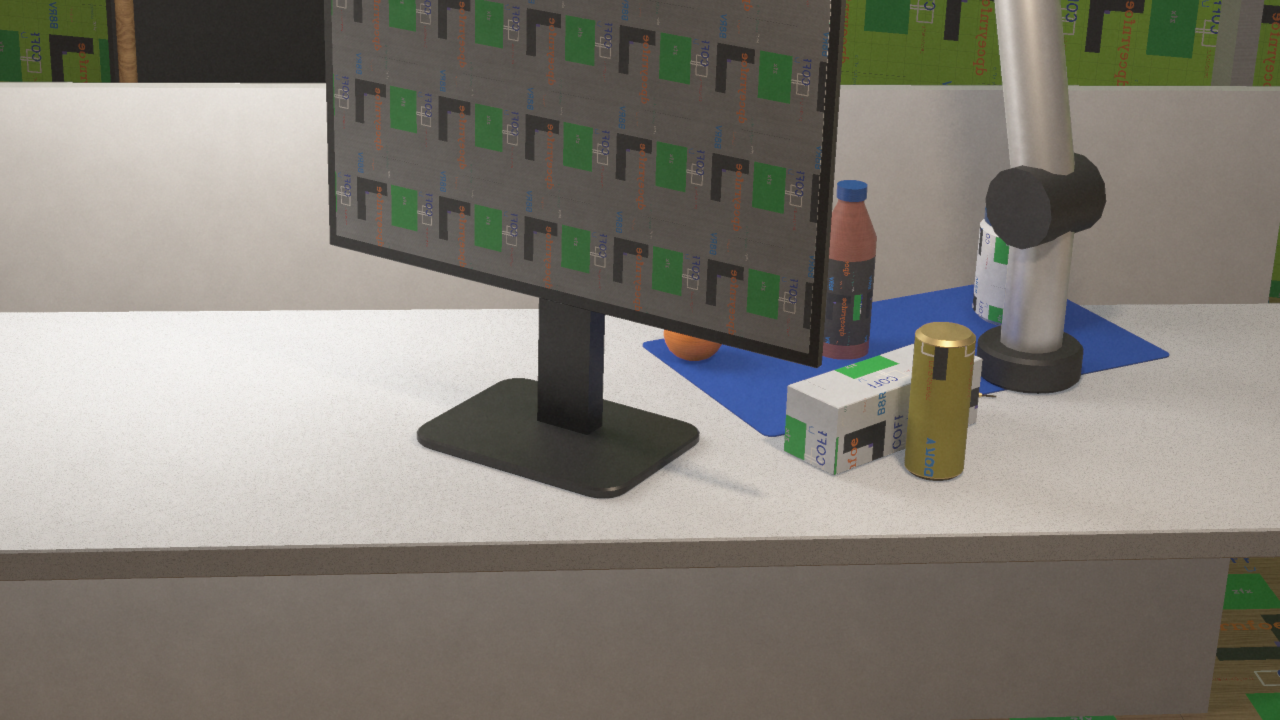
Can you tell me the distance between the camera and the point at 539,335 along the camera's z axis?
2026mm

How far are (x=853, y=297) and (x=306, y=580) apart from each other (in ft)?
3.05

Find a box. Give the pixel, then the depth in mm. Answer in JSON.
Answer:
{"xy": [856, 411], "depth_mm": 1983}

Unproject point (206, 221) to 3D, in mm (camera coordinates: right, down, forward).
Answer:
(-505, -161, 2619)

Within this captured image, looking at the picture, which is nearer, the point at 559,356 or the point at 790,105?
the point at 790,105

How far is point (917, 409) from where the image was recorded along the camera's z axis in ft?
6.47

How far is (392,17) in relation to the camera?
1.99 metres

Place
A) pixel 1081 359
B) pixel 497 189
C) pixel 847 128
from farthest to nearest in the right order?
pixel 847 128, pixel 1081 359, pixel 497 189

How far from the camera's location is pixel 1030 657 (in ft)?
9.71

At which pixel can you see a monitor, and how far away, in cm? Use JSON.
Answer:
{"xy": [592, 192], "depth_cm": 193.3}

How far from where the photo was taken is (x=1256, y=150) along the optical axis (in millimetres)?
2712

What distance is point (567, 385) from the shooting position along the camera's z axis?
2.03 metres

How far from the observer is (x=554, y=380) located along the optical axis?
6.672 ft

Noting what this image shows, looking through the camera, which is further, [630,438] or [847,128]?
[847,128]

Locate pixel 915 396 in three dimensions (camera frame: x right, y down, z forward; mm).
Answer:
(242, 32, 1970)

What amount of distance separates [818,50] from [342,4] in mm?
478

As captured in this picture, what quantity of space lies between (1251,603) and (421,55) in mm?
1829

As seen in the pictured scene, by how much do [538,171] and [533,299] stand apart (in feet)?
2.45

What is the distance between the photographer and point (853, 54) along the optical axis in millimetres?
4507
